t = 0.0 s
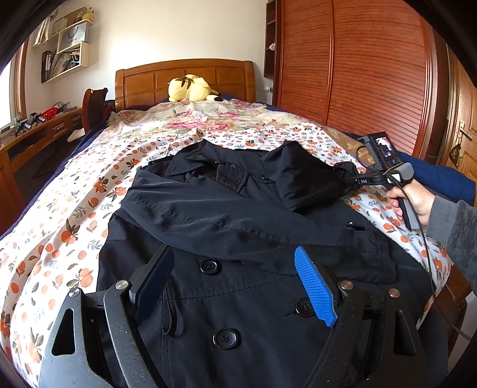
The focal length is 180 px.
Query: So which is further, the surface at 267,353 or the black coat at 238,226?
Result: Ranking the surface at 267,353 and the black coat at 238,226 by depth, the farther comes out as the black coat at 238,226.
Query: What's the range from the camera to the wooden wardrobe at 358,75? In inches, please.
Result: In camera coordinates, the wooden wardrobe at 358,75 has a depth of 26.0 inches.
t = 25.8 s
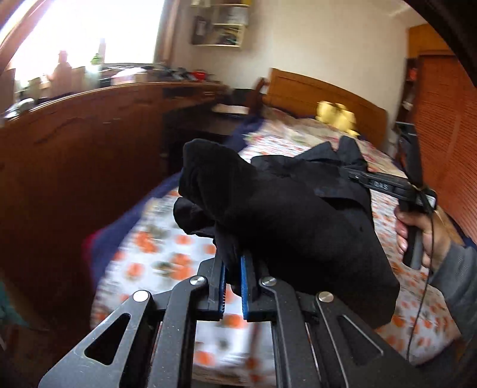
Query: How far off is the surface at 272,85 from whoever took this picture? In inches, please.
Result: The distance from the camera to the surface at 272,85 is 62.4 inches.
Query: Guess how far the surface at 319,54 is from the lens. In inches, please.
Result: The range from the camera to the surface at 319,54 is 52.3 inches.
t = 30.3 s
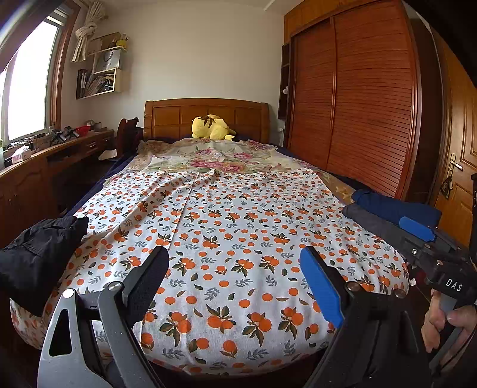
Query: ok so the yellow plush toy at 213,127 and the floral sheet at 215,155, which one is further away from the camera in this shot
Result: Given the yellow plush toy at 213,127 and the floral sheet at 215,155, the farther one from the lens is the yellow plush toy.
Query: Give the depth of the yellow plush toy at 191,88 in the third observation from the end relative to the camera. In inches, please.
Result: From where the picture was taken, the yellow plush toy at 191,88 in the third observation from the end is about 52.6 inches away.
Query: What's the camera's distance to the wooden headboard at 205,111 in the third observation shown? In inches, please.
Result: Measured from the camera, the wooden headboard at 205,111 in the third observation shown is 71.9 inches away.
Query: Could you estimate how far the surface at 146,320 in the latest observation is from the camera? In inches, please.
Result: Along the camera's viewing axis, the surface at 146,320 in the latest observation is 9.4 inches out.
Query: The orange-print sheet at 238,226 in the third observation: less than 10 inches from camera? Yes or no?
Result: no
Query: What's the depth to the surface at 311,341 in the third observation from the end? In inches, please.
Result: From where the picture was taken, the surface at 311,341 in the third observation from the end is about 5.0 inches away.
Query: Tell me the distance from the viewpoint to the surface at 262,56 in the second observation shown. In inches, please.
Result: From the lens, the surface at 262,56 in the second observation shown is about 59.0 inches away.
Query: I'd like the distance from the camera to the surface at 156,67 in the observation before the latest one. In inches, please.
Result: The range from the camera to the surface at 156,67 in the observation before the latest one is 44.2 inches.
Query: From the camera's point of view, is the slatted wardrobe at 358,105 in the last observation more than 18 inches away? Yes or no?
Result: yes
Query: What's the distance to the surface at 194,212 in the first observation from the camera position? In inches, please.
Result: The camera sees the surface at 194,212 in the first observation at a depth of 11.9 inches.
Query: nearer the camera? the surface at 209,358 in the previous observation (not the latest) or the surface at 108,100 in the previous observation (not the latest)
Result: Out of the surface at 209,358 in the previous observation (not the latest) and the surface at 108,100 in the previous observation (not the latest), closest to the camera is the surface at 209,358 in the previous observation (not the latest).
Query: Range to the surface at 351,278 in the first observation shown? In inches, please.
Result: The range from the camera to the surface at 351,278 in the first observation shown is 7.2 inches.
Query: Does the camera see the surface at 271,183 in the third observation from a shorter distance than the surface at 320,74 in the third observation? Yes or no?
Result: yes
